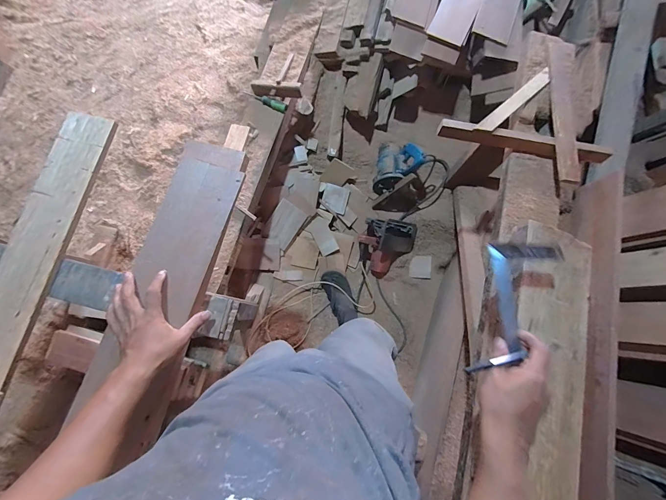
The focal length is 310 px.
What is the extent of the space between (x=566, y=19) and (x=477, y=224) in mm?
852

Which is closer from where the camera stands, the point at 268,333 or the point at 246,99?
the point at 268,333

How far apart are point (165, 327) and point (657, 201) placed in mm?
1253

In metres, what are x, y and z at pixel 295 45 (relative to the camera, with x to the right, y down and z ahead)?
(-0.147, -0.793, 1.221)

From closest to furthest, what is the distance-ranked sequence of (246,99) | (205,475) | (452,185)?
1. (205,475)
2. (452,185)
3. (246,99)

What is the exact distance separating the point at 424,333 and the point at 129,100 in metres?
1.718

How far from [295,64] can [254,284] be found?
0.891 m

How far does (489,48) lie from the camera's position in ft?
3.541

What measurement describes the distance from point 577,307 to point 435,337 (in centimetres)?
60.5

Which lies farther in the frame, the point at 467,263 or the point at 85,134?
the point at 467,263

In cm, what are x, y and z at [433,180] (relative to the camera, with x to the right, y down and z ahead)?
(43.6, -30.0, 135.9)

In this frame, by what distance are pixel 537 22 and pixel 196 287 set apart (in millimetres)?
1410

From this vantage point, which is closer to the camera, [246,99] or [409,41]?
[409,41]

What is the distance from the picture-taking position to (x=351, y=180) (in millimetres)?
1422

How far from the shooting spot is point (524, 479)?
1.660 feet

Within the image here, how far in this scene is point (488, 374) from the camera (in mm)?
441

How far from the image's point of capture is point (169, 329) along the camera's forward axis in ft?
1.713

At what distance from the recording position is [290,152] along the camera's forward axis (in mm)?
1346

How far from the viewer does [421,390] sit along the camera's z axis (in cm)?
111.1

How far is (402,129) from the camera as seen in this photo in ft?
4.596

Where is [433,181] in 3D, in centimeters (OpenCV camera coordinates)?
(43.5, -29.7, 136.1)

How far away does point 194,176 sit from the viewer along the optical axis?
615mm

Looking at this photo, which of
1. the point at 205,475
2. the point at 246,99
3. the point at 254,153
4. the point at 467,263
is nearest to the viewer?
the point at 205,475
